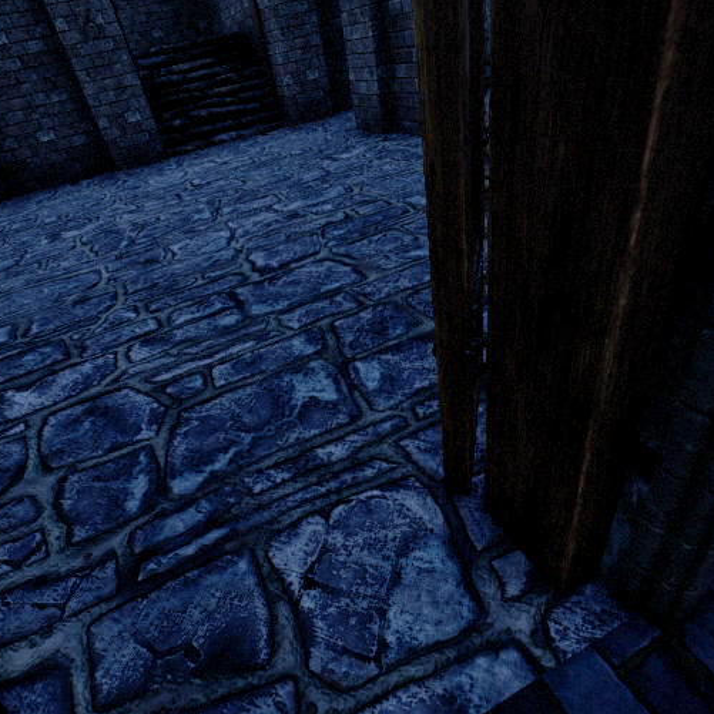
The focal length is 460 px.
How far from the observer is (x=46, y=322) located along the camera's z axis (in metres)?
3.57

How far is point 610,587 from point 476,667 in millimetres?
470

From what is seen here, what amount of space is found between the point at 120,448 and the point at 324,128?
8292 millimetres

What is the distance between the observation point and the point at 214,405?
93.3 inches

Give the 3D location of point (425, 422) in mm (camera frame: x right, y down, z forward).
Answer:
(301, 293, 2037)

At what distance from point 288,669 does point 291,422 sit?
3.45 ft

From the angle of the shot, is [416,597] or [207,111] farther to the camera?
[207,111]

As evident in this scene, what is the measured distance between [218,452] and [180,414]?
1.38 feet

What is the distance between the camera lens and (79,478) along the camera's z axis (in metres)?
2.08

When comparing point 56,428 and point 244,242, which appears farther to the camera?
point 244,242

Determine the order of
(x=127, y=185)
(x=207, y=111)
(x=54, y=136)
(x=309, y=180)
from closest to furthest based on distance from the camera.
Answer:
(x=309, y=180)
(x=127, y=185)
(x=54, y=136)
(x=207, y=111)

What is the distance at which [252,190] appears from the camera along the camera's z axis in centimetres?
593

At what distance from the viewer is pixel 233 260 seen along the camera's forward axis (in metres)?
4.02

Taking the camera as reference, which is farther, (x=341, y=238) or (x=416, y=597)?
(x=341, y=238)

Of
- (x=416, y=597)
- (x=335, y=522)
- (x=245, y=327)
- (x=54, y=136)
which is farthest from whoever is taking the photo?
(x=54, y=136)

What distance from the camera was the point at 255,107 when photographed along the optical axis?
10.1m

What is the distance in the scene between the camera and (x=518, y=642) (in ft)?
4.22

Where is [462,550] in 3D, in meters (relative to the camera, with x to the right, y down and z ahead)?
(0.35, 0.65, 1.53)

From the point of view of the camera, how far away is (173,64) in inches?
418

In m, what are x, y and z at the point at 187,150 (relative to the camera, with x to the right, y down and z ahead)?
(-3.50, -4.24, 9.32)

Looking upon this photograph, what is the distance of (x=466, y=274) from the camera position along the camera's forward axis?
3.81 feet

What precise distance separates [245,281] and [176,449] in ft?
5.88

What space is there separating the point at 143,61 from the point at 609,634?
1304 centimetres
